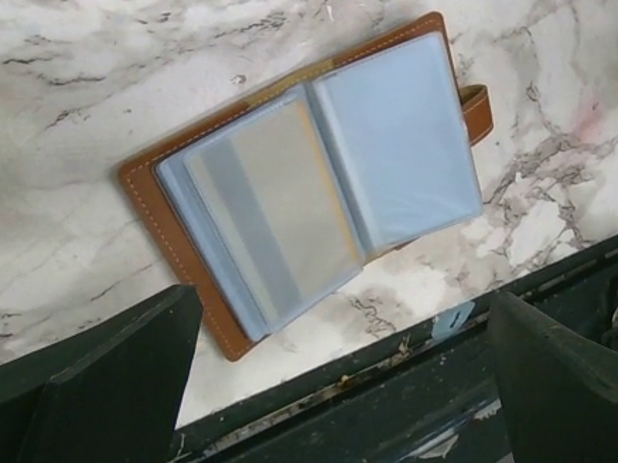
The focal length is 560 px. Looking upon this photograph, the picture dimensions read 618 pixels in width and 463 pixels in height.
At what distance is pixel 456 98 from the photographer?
24.5cm

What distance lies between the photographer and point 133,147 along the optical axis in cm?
21.4

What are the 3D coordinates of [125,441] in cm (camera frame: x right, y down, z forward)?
(-3.5, 4.0, 10.9)

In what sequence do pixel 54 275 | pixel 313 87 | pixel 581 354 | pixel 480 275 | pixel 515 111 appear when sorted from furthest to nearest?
pixel 480 275 > pixel 515 111 > pixel 313 87 > pixel 54 275 > pixel 581 354

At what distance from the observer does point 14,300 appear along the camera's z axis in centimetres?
20.8

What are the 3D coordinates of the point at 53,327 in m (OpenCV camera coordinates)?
(-0.096, 0.036, 0.218)

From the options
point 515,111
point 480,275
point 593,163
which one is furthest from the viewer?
point 593,163

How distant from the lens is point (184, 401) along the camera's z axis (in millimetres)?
257

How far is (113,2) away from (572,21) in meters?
0.261

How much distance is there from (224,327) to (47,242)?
80 mm

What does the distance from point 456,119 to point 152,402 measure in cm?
18.5

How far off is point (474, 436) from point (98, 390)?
13.70 inches

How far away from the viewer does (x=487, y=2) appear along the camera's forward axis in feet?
0.922

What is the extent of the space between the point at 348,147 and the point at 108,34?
105 millimetres

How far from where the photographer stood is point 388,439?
1.124 feet

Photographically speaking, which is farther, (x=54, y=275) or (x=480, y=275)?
(x=480, y=275)

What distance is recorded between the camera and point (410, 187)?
10.34 inches

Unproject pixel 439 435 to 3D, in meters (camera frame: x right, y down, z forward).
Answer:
(0.087, 0.137, 0.364)

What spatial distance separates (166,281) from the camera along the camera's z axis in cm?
23.5

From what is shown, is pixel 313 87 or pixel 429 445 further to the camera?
pixel 429 445

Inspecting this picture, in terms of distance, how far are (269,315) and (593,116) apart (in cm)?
26.1

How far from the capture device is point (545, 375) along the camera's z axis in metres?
0.099

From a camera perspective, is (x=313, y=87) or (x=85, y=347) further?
(x=313, y=87)
